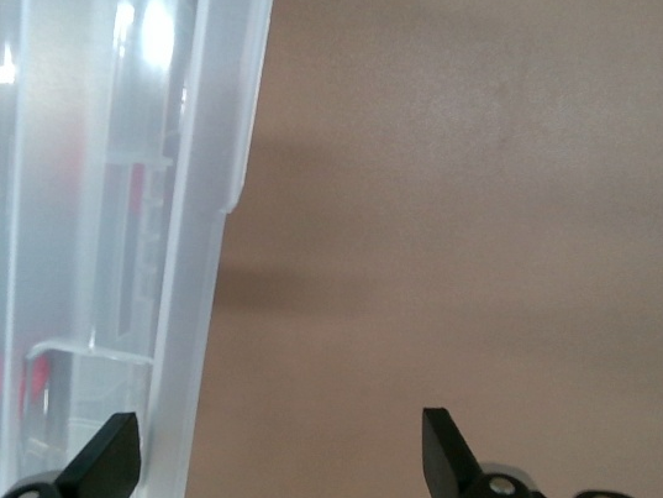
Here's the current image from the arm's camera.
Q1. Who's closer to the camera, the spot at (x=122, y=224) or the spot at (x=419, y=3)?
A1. the spot at (x=122, y=224)

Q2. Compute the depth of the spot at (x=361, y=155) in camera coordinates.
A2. approximately 29.0 cm

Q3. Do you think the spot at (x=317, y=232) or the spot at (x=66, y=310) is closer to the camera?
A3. the spot at (x=66, y=310)

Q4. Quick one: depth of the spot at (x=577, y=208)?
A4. approximately 30.0 cm

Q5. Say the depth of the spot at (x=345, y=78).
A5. approximately 27.8 cm

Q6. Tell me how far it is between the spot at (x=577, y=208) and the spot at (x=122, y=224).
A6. approximately 26.2 cm

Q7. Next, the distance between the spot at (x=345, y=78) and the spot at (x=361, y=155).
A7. approximately 4.5 cm

